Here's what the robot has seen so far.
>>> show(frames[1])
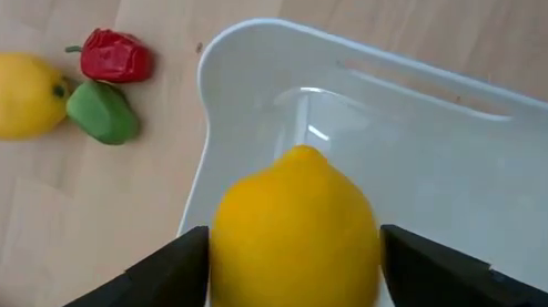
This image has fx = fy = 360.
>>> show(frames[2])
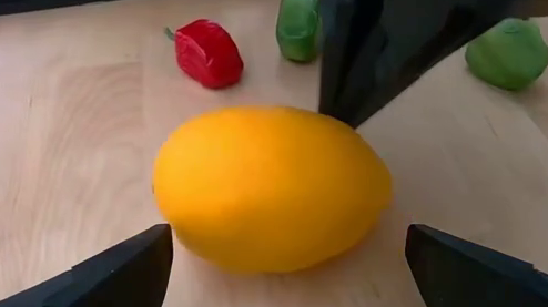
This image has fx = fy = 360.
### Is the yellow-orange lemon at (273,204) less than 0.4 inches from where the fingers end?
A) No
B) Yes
A)

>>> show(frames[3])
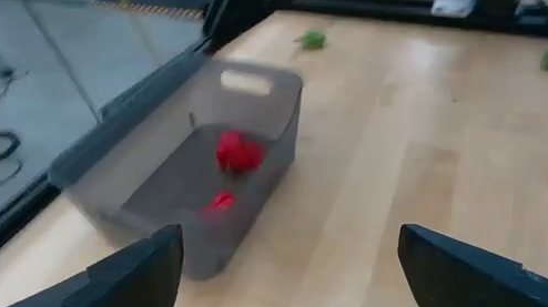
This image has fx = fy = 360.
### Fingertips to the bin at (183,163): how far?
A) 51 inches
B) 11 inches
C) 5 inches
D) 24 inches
B)

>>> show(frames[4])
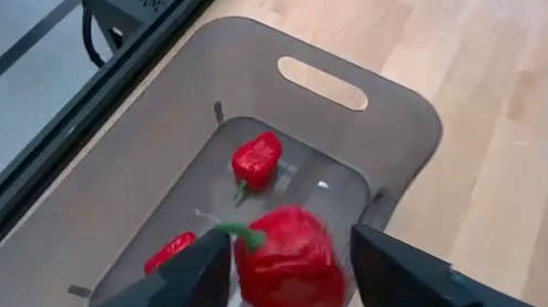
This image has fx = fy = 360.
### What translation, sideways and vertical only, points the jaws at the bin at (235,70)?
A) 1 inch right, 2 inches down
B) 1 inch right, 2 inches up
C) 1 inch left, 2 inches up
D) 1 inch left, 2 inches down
C)

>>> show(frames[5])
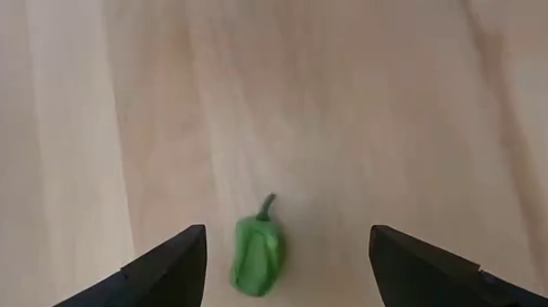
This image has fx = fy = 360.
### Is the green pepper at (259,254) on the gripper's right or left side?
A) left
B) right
A)

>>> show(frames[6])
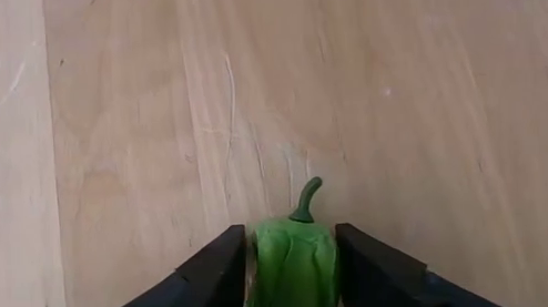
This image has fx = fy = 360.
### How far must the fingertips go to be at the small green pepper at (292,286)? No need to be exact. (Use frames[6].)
1 inch

